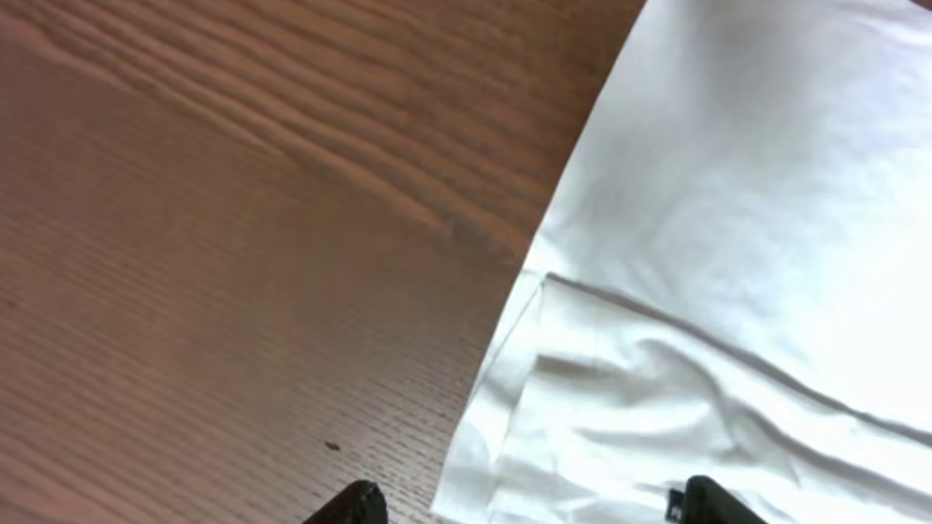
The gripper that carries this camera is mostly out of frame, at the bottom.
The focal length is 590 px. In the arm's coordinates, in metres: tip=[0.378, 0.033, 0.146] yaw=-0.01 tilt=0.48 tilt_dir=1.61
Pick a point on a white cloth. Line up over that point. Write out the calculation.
White cloth: pixel (797, 324)
Where the gripper would land: (526, 389)
Error right in the picture ≈ 0.115 m
Error up in the picture ≈ 0.030 m
Picture right, in the arm's axes = (cos(yaw), sin(yaw)) = (cos(-0.01), sin(-0.01)) = (1.000, -0.010)
Picture up, in the arm's axes = (-sin(yaw), cos(yaw)) = (0.010, 1.000)
Move = error right × picture right + error up × picture up = 0.115 × (1.000, -0.010) + 0.030 × (0.010, 1.000) = (0.115, 0.029) m
Goal = tip + move = (0.378, 0.033) + (0.115, 0.029) = (0.493, 0.062) m
Length of the move = √(0.115² + 0.029²) = 0.119 m
Lined up already (within 0.02 m)? 0.119 ≥ 0.02, so no
